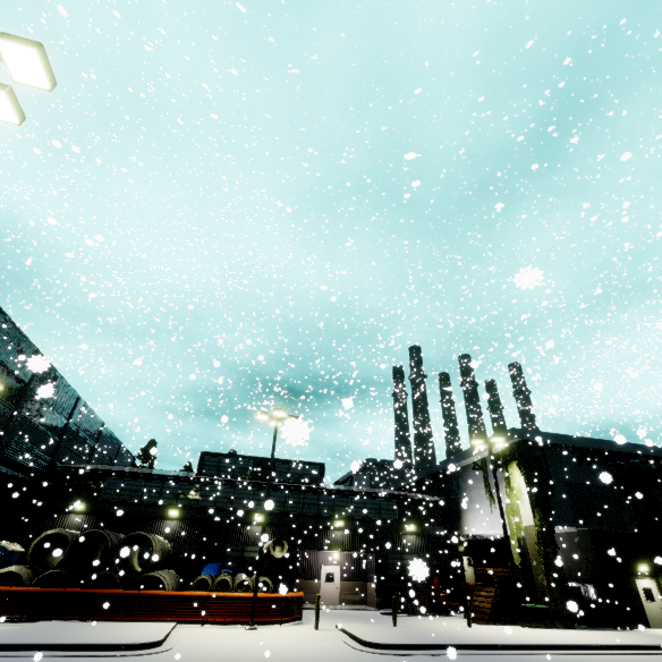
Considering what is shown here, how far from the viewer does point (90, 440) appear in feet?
125

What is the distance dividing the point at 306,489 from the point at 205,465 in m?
9.00

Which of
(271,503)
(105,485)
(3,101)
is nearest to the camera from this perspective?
(271,503)

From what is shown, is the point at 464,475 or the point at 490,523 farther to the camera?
the point at 464,475

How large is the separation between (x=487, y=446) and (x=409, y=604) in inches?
453

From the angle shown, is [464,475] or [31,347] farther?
[464,475]

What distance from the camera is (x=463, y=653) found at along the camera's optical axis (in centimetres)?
1316

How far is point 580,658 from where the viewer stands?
13.5 meters

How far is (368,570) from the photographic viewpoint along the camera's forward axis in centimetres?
2761

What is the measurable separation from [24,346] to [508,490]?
34.9m

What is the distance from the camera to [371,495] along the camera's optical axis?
29230mm

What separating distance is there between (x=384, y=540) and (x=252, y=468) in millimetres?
12286

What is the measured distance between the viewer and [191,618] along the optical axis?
16.0 m

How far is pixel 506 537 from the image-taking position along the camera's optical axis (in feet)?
67.8

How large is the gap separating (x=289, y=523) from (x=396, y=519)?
8.66 meters

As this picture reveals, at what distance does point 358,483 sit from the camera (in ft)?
184

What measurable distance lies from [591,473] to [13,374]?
4013 cm

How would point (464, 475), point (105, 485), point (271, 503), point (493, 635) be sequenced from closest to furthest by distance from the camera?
point (271, 503), point (493, 635), point (105, 485), point (464, 475)

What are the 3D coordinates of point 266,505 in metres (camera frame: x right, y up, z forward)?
(-0.90, -2.50, 5.09)

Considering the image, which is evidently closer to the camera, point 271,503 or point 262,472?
point 271,503

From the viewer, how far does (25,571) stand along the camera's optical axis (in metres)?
17.5

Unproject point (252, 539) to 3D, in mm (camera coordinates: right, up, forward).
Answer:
(-5635, -15083, 25717)

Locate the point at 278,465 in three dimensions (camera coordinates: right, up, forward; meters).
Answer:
(-4.63, -12.05, 31.83)
